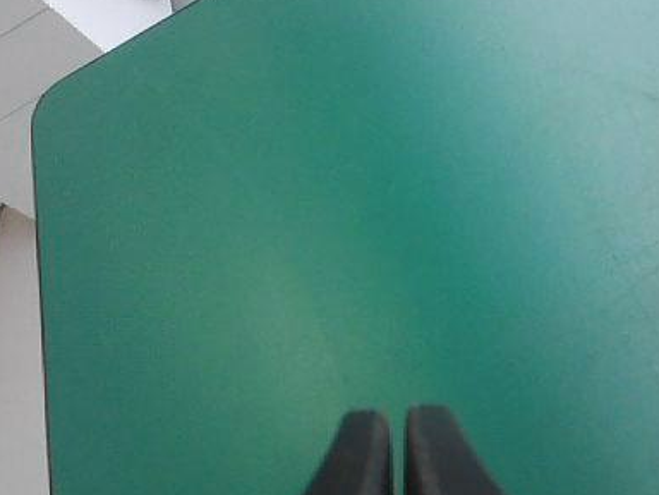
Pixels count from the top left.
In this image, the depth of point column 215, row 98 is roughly 23 inches.
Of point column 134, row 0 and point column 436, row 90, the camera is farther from point column 134, row 0.
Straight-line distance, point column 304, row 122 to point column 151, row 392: 7 inches.
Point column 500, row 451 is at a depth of 16 inches.
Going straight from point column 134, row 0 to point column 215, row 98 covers 45 inches.
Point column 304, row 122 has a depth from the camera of 21 inches.
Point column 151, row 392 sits 20 inches from the camera.
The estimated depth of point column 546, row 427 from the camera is 15 inches.
